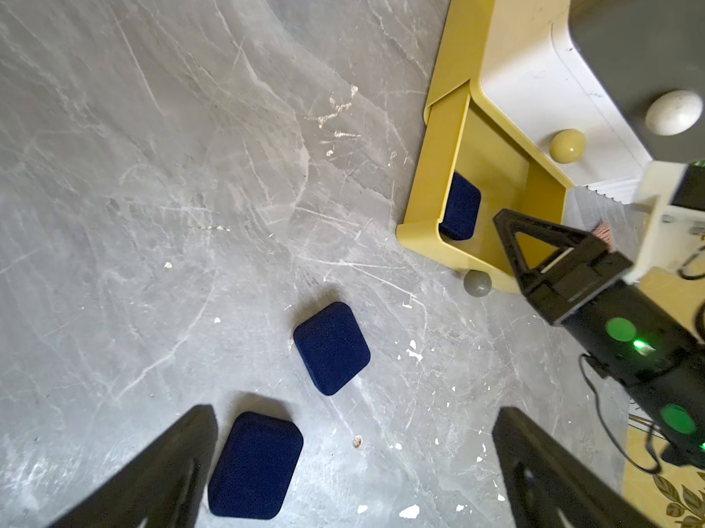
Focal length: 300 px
From the camera, how far is the spot at pixel (87, 421)?
A: 7.2 inches
B: 28.1 inches
C: 14.2 inches
=> A
Need to know if the spot at pixel (158, 290) is further from the camera than the spot at pixel (362, 414).
A: No
B: Yes
=> A
From this vantage point, how far off is the spot at pixel (418, 129)?
A: 19.2 inches
B: 8.6 inches
C: 12.9 inches
D: 28.7 inches
=> C
what is distance between the spot at pixel (418, 129) and the spot at pixel (236, 300)
A: 6.0 inches
B: 10.0 inches
C: 3.6 inches
=> B
